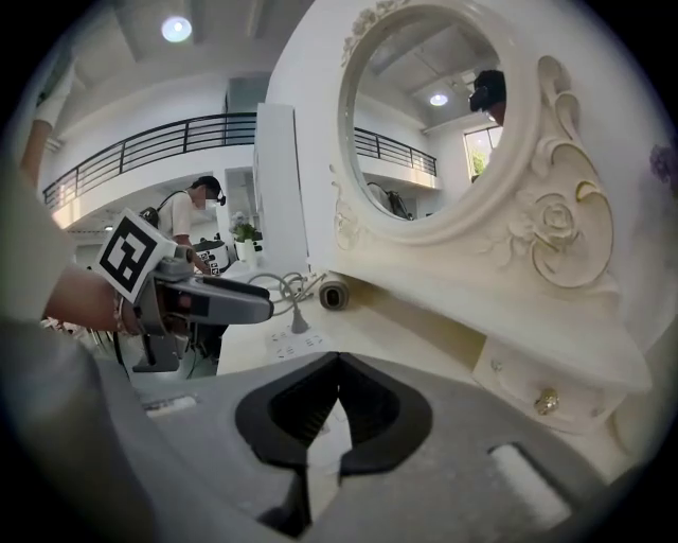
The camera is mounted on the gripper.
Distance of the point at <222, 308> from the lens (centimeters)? approximately 13.7 centimeters
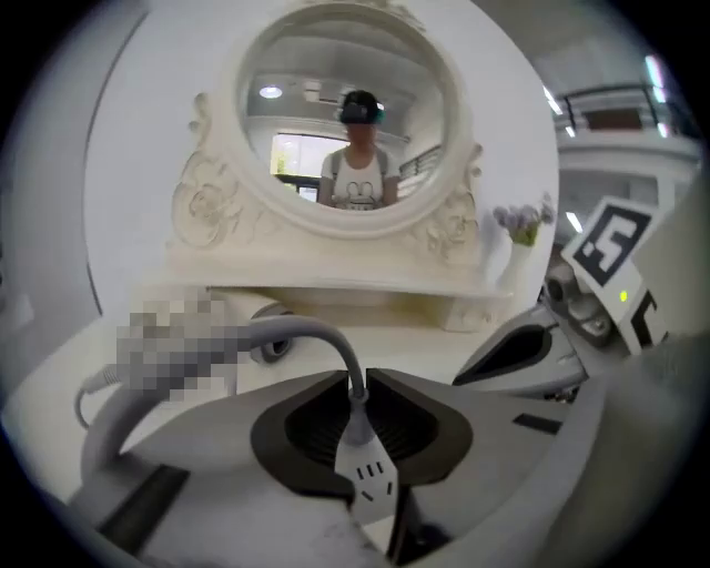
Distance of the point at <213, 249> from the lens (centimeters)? approximately 25.4 centimeters
